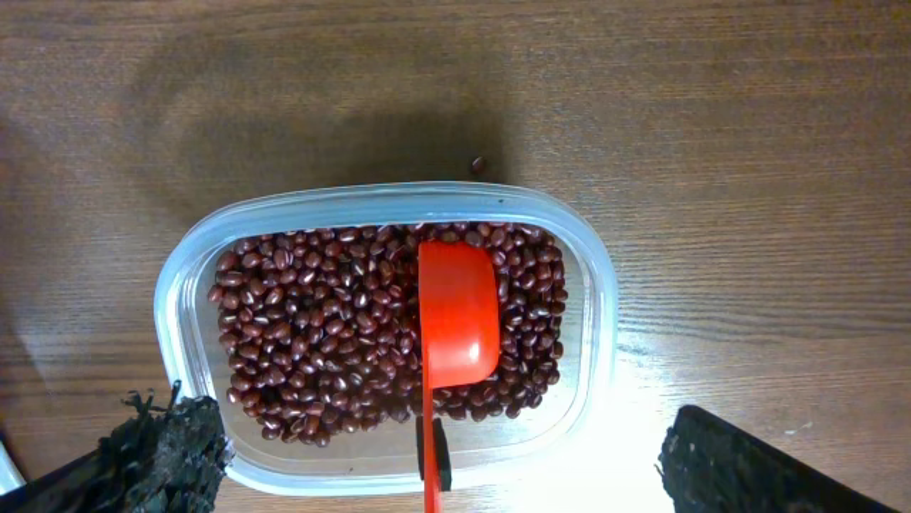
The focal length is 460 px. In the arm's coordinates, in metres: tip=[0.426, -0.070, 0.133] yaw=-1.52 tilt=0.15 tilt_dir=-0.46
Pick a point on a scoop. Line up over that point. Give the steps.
Scoop: pixel (457, 282)
Where the gripper would land: (436, 288)
Gap right in the image ≈ 0.008 m
Gap up in the image ≈ 0.002 m
Image right, in the arm's axes = (cos(yaw), sin(yaw)) = (cos(-1.52), sin(-1.52)) = (0.051, -0.999)
Image up, in the arm's axes = (-sin(yaw), cos(yaw)) = (0.999, 0.051)
Move = gap right * image right + gap up * image up = 0.008 * (0.051, -0.999) + 0.002 * (0.999, 0.051) = (0.002, -0.008) m
Target = tip + move = (0.426, -0.070) + (0.002, -0.008) = (0.428, -0.078) m
Length of the move = sqrt(0.002^2 + (-0.008)^2) = 0.008 m
Lined up before the move (within 0.02 m)? 0.008 < 0.02, so yes
